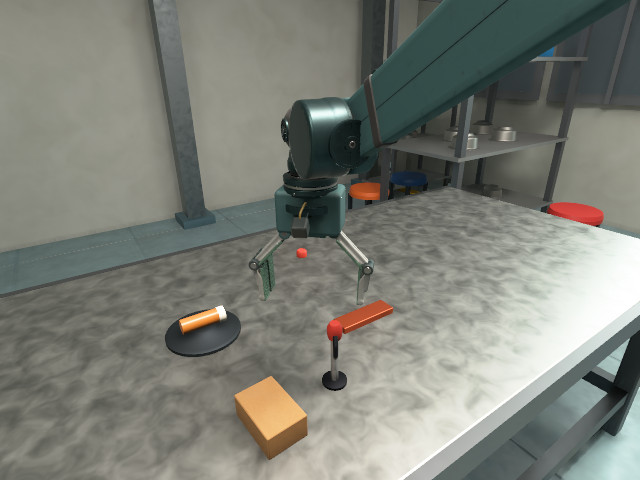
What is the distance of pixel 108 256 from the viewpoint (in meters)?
3.241

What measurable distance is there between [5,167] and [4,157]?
0.082 meters

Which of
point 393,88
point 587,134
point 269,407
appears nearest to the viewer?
point 393,88

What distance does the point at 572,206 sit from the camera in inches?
114.73

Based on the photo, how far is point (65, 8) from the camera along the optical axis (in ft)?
10.021

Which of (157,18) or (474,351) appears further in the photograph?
(157,18)

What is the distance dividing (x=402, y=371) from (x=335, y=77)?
4.389 metres

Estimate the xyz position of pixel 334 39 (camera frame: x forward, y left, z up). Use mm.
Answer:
(4431, -167, 2311)

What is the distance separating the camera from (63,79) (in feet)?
10.477

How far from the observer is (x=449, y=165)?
4.617 metres

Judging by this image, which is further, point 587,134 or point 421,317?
point 587,134

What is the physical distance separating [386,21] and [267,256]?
4.980 meters

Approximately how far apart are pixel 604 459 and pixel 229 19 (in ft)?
13.933

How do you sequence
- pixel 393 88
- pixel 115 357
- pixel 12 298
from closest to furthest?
pixel 393 88 → pixel 115 357 → pixel 12 298

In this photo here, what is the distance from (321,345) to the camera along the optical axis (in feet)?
2.949

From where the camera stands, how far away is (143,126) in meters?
3.637

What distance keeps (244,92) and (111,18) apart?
1.300 metres

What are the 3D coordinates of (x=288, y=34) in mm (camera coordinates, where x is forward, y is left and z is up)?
(4115, 337, 2199)

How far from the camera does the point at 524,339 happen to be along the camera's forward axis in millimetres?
909

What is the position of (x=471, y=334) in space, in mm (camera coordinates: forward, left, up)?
(928, -366, -228)

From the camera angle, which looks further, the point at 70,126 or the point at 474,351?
the point at 70,126

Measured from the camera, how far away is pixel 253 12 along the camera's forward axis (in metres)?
3.846

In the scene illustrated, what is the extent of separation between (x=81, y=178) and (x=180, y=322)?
10.730 ft
